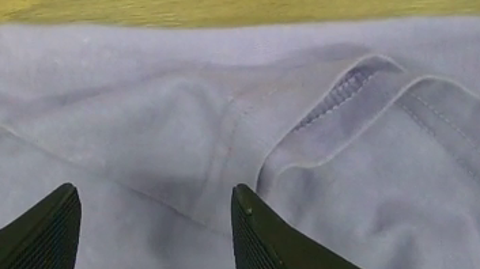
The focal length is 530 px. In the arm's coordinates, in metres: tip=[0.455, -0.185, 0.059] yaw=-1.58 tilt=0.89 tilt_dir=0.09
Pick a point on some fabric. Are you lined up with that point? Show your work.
Fabric: pixel (433, 146)
Spot straight below the gripper: (168, 180)
Error right in the image ≈ 0.086 m
Error up in the image ≈ 0.011 m
Image right, in the arm's axes = (cos(yaw), sin(yaw)) = (cos(-1.58), sin(-1.58)) = (-0.009, -1.000)
Image up, in the arm's axes = (-sin(yaw), cos(yaw)) = (1.000, -0.009)
Move = error right × image right + error up × image up = 0.086 × (-0.009, -1.000) + 0.011 × (1.000, -0.009) = (0.010, -0.086) m
Goal = tip + move = (0.455, -0.185) + (0.010, -0.086) = (0.465, -0.271) m
Distance to move = √(0.010² + (-0.086)²) = 0.087 m
Lined up (within 0.02 m)? 0.087 ≥ 0.02, so no
